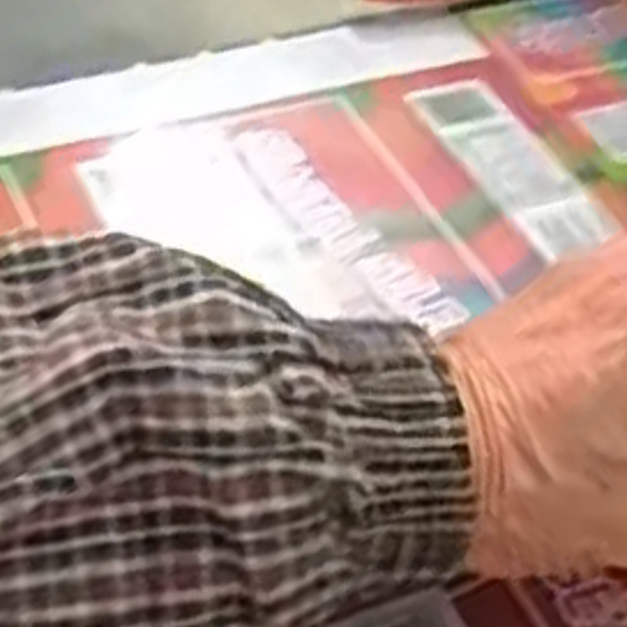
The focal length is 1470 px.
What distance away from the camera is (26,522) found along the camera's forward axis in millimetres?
266

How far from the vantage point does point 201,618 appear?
280 millimetres

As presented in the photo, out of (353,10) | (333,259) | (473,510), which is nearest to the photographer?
(473,510)

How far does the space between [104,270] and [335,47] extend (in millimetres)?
232

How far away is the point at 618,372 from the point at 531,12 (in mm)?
268

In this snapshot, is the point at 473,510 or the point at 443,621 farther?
the point at 443,621

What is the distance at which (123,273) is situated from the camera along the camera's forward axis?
301 mm

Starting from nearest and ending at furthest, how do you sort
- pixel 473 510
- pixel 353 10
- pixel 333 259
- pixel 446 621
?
pixel 473 510 → pixel 446 621 → pixel 333 259 → pixel 353 10

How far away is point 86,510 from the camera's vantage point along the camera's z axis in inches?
10.70

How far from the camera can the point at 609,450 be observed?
303 millimetres

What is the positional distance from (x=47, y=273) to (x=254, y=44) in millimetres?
227

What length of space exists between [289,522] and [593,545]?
0.072 metres

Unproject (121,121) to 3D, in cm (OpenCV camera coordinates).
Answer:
(-6.2, -6.2, 47.3)

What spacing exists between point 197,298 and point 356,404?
0.125 feet

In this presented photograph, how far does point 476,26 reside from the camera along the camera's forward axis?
0.529m

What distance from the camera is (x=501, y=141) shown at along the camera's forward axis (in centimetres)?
47.4

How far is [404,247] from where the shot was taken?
16.89 inches

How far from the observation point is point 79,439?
269 mm

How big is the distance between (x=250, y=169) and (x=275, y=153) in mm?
13

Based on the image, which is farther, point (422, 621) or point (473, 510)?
point (422, 621)

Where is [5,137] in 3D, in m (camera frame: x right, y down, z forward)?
(-0.097, -0.056, 0.461)

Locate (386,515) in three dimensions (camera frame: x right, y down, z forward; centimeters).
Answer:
(1.4, 3.9, 29.3)

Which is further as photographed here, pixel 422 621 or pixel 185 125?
pixel 185 125
